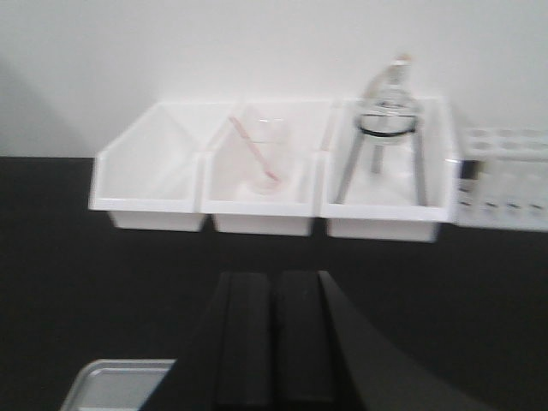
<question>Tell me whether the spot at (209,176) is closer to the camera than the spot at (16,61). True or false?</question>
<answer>true</answer>
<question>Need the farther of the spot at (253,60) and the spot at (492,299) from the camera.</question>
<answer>the spot at (253,60)</answer>
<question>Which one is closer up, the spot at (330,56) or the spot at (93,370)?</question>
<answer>the spot at (93,370)</answer>
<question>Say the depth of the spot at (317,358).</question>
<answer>8.0cm</answer>
